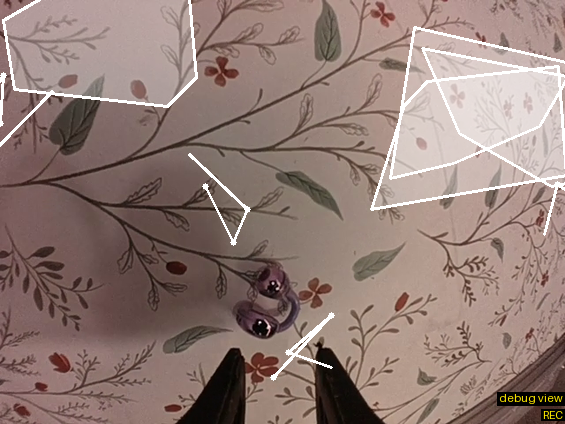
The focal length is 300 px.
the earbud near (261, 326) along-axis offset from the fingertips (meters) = 0.026
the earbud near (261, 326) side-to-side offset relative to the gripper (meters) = left 0.008
